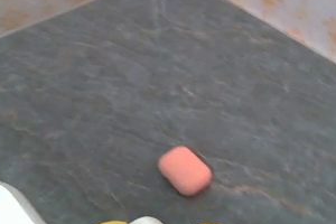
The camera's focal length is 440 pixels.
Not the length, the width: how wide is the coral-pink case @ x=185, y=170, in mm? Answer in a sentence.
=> To fit around the coral-pink case @ x=185, y=170, the fingers should spread 43 mm.
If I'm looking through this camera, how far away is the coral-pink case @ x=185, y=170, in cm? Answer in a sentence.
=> The depth of the coral-pink case @ x=185, y=170 is 49.3 cm.
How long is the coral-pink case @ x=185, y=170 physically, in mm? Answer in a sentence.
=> Measured end to end, the coral-pink case @ x=185, y=170 is approximately 60 mm.
